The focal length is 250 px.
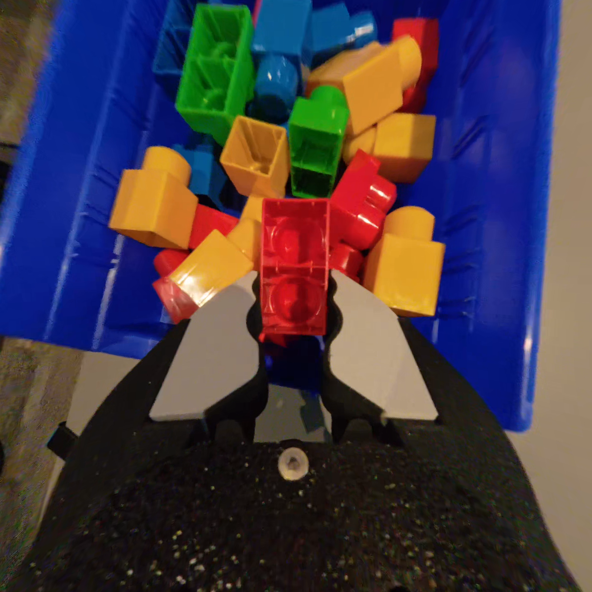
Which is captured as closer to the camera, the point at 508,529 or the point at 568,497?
the point at 508,529

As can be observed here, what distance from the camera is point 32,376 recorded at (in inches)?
40.98

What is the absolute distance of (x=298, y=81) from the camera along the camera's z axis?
0.532 ft

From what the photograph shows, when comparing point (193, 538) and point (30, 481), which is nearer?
point (193, 538)

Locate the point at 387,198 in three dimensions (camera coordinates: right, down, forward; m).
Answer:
(0.061, -0.065, 0.165)

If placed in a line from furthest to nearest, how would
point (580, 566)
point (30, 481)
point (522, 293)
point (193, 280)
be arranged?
point (30, 481)
point (580, 566)
point (193, 280)
point (522, 293)

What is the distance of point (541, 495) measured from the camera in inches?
6.57

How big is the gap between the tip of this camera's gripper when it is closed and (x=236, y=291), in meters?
0.044

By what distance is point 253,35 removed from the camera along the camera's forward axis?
0.150 meters

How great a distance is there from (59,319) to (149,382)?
0.103m

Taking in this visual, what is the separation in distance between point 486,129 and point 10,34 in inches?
90.18

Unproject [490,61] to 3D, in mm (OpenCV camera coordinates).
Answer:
(98, -118, 125)

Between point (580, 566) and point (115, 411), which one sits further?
point (580, 566)

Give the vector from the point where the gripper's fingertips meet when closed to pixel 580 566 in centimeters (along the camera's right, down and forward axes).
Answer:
(18.4, 18.4, 1.6)

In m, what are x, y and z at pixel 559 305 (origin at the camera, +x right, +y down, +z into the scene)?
(0.191, 0.007, 0.180)

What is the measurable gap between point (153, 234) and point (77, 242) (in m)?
0.036

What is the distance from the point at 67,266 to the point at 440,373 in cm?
17.6

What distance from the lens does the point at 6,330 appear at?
0.111 metres

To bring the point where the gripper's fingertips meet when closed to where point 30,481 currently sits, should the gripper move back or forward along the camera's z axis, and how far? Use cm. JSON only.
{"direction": "forward", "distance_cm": 84.6}

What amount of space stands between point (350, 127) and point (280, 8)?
78 mm

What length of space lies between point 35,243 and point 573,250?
0.334 meters

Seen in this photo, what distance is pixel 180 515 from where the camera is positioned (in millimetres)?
43

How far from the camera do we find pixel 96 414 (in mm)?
62

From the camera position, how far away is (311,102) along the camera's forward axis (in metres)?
0.140

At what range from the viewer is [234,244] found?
0.140 m

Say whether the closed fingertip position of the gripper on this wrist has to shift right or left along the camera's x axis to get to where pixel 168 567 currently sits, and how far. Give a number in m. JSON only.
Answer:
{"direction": "left", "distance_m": 0.019}

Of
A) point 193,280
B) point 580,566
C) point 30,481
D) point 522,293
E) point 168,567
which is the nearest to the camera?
point 168,567
